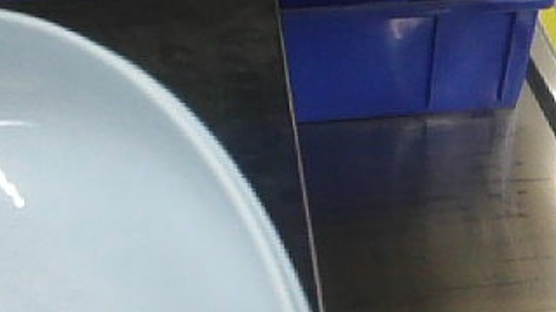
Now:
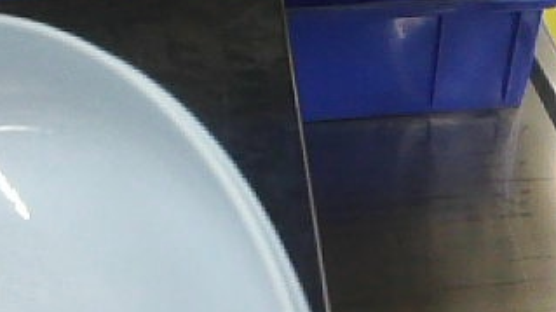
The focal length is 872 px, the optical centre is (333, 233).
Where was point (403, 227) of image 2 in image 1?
[399, 228]
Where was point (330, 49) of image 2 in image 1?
[326, 50]
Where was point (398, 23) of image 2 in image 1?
[393, 24]
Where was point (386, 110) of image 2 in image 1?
[382, 111]
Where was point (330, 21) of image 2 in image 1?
[326, 22]
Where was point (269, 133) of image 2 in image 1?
[264, 134]
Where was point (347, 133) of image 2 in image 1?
[343, 134]
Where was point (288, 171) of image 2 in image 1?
[283, 173]
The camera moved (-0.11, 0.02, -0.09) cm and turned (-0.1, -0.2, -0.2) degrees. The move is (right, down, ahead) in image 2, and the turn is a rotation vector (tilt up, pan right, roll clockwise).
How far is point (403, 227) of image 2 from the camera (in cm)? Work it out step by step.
Same point in image 1: (399, 228)
Lens distortion: small
With the camera's turn undone = (399, 228) rotated by (0.1, 0.2, 0.2) degrees = (402, 227)
Shift in x = 402 - 403 = -1 px, too small to triangulate
Estimated depth ≈ 102.0 cm
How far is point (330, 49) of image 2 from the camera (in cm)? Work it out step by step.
Same point in image 1: (326, 50)
Lens distortion: small
With the camera's turn undone = (326, 50) rotated by (0.1, 0.2, 0.2) degrees = (330, 48)
Shift in y = 48 - 49 = -1 px, too small to triangulate
Estimated depth ≈ 110.1 cm
